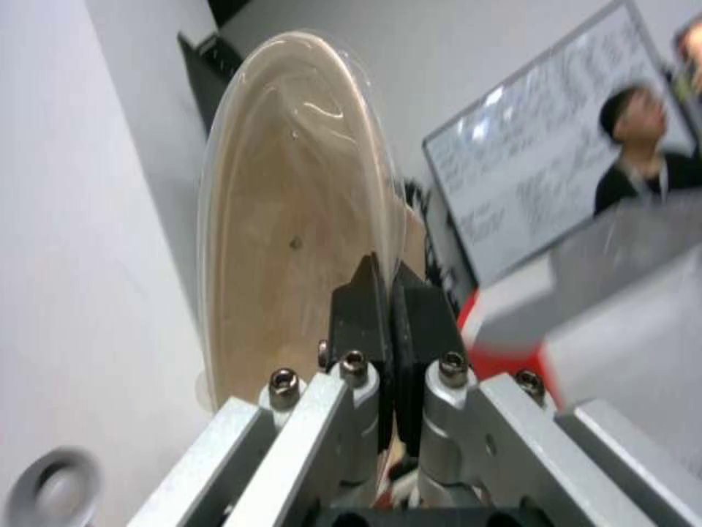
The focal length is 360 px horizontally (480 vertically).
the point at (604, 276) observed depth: 1.5 feet.
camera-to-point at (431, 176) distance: 8.2 feet.
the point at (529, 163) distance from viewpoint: 7.5 feet.
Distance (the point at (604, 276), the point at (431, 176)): 6.9 feet.
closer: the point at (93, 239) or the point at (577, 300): The point at (577, 300).
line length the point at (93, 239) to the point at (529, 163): 7.7 feet.
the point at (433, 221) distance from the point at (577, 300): 6.8 feet.
